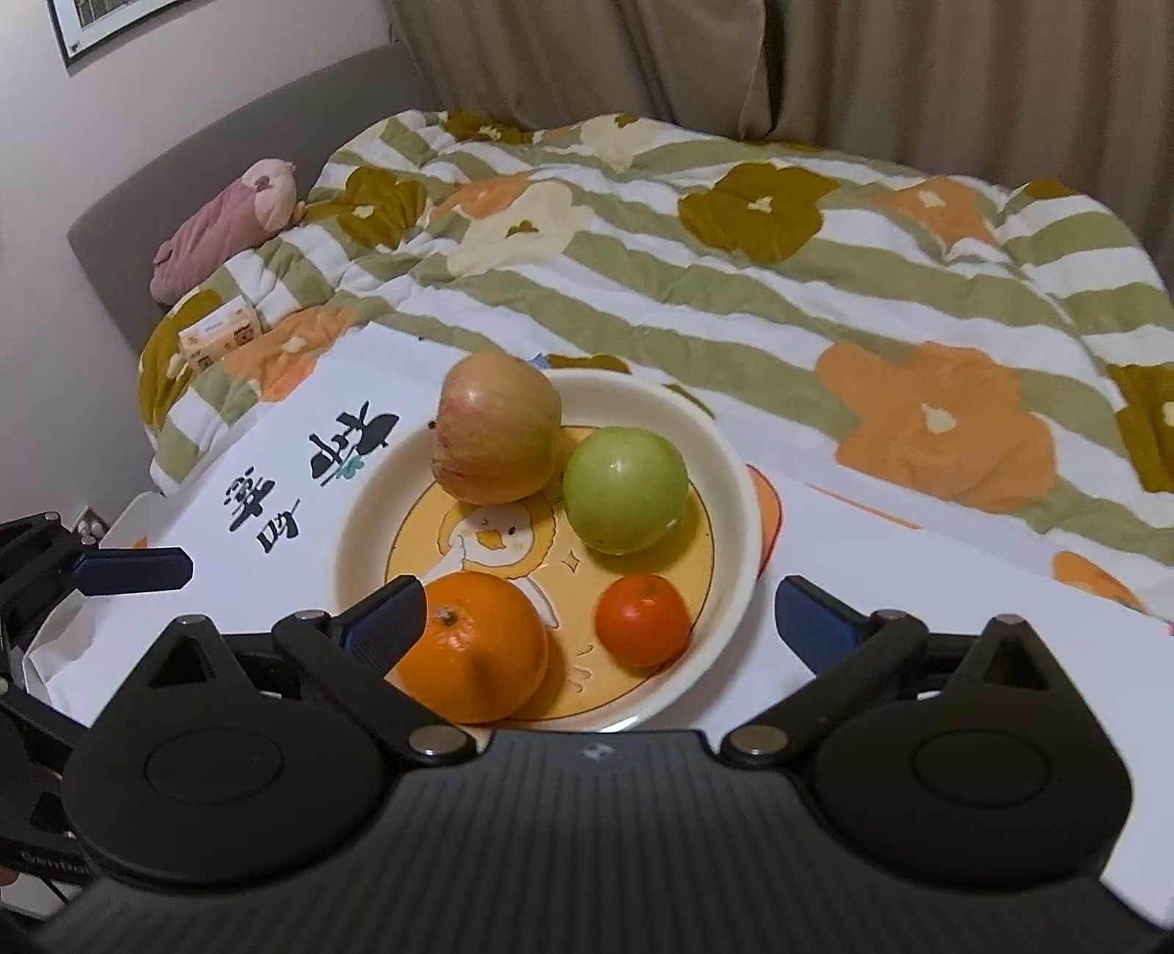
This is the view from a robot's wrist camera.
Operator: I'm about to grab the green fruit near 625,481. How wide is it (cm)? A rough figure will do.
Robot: 5 centimeters
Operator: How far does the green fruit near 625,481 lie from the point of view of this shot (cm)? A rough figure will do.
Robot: 23 centimeters
